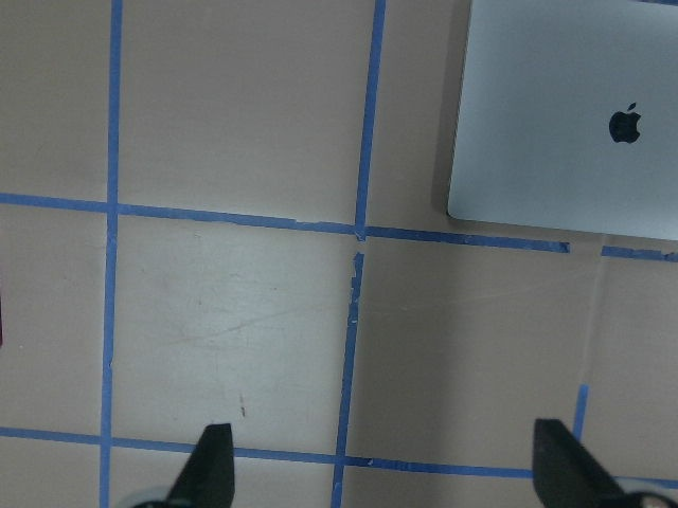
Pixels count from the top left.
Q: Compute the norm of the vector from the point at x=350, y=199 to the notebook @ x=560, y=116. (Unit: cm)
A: 20.9 centimetres
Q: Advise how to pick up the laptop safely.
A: Keep it closed and level, gripping gently.
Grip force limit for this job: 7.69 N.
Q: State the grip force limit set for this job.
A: 7.69 N
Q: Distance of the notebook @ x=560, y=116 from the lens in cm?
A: 45.3 centimetres
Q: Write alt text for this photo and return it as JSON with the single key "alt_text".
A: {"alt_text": "Overhead view of a closed silver laptop on a pale surface marked with a grid of blue tape, with dark gripper fingers at the bottom edge."}
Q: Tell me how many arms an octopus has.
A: An octopus has eight arms.
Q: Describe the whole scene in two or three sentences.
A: A pale, flat surface is divided into a grid by strips of blue tape, some of which have gaps. A closed silver laptop with a dark apple logo lies at the upper right, partly out of frame. Two dark gripper fingers show at the bottom edge, and a sliver of something dark red is just visible at the left edge.
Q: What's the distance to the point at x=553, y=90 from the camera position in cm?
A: 45.0 centimetres
